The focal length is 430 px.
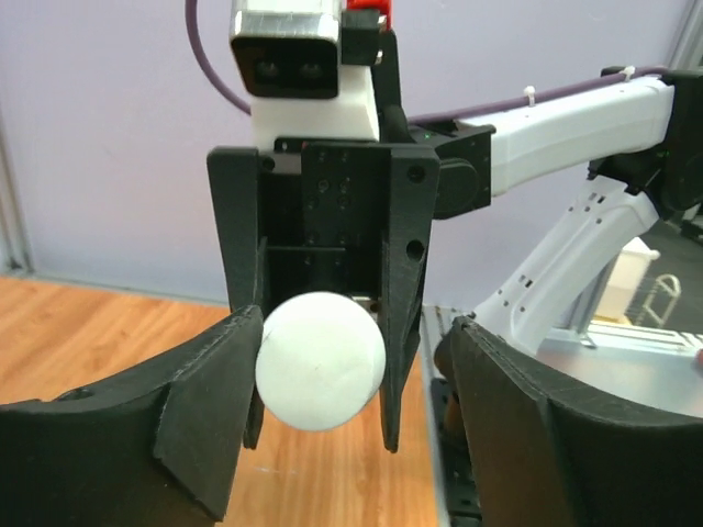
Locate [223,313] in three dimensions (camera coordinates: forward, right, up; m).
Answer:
(0.681, -0.214, -0.073)

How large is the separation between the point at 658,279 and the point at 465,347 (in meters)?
2.620

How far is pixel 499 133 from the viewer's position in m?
0.301

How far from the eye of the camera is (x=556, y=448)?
6.8 cm

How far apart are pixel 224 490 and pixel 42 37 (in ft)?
2.577

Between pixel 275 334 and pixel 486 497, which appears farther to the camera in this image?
pixel 275 334

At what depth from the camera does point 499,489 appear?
0.094m

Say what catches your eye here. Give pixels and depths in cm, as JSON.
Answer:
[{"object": "round cap", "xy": [321, 361], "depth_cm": 13.6}]

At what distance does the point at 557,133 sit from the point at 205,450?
0.329 metres

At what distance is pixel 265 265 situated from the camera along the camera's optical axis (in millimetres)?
189

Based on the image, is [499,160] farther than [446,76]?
No

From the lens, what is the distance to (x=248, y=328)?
0.424 ft

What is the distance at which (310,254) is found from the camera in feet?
0.683

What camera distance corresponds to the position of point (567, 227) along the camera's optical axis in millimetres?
416

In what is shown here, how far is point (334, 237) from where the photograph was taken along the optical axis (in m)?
0.207

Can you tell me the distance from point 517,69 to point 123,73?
58.5cm

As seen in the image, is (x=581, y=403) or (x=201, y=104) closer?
(x=581, y=403)

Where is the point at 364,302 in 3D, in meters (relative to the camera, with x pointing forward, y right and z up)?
(0.225, 0.003, -0.018)
